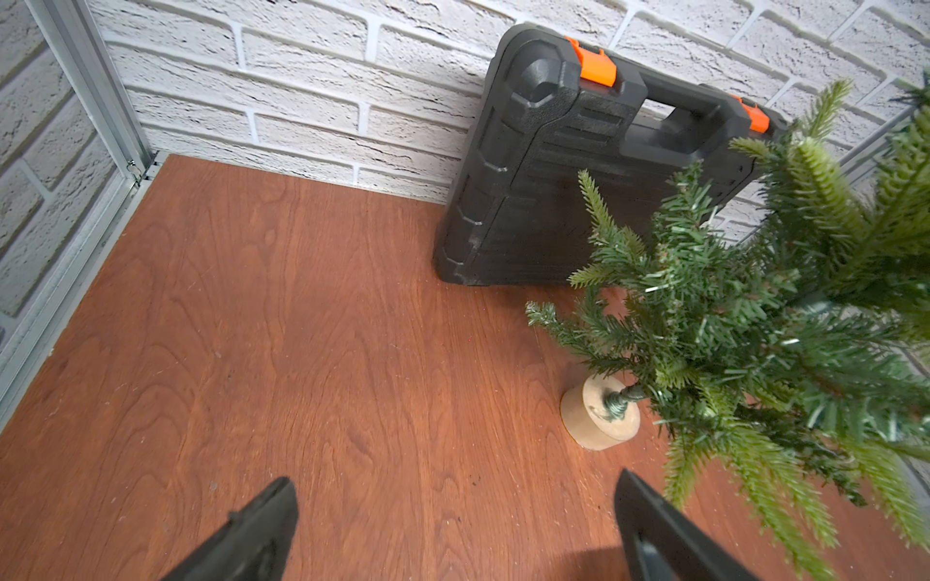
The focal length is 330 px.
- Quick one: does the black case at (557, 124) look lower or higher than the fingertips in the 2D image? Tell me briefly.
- The black case at (557, 124) is higher in the 2D image.
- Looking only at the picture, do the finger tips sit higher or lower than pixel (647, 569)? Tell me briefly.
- In the picture, the finger tips appear higher than pixel (647, 569).
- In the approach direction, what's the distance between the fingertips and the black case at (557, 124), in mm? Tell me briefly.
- Around 251 mm to go.
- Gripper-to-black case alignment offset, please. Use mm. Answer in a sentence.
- Correction is 85 mm right and 88 mm up.
